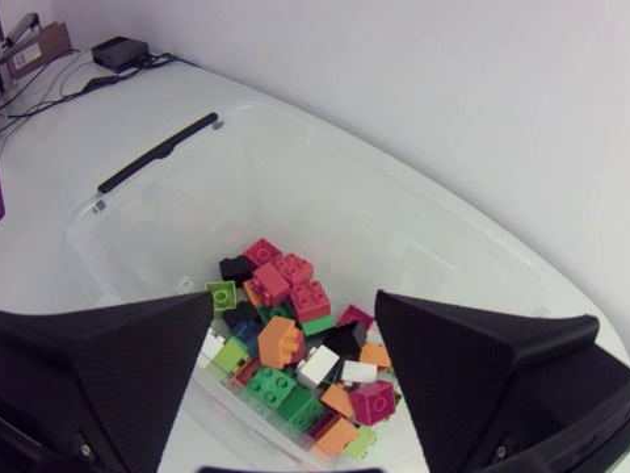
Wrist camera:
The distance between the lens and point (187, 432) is 22.4 centimeters.
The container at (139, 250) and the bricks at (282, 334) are 13.2 centimeters apart.
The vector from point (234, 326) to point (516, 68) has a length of 46.0 centimeters.
